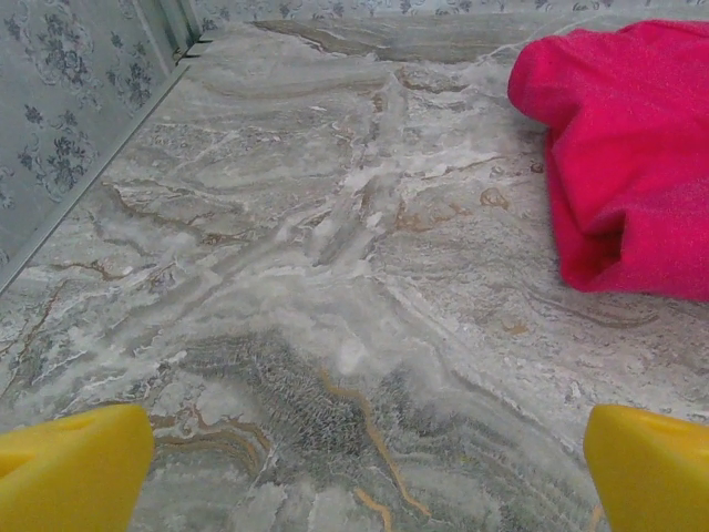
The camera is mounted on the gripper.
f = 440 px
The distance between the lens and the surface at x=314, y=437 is 15.3 cm.
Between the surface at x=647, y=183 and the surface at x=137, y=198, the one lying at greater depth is the surface at x=137, y=198.
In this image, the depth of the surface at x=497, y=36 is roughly 32.7 cm.
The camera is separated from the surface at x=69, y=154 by 33.3 cm.
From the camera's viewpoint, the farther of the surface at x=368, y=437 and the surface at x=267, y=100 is the surface at x=267, y=100.
